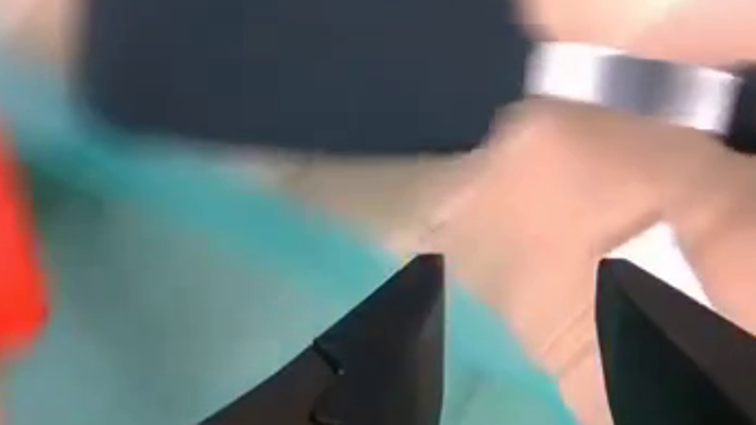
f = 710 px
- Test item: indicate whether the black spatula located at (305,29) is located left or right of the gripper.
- left
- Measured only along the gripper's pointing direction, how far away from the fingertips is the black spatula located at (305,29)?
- approx. 83 millimeters
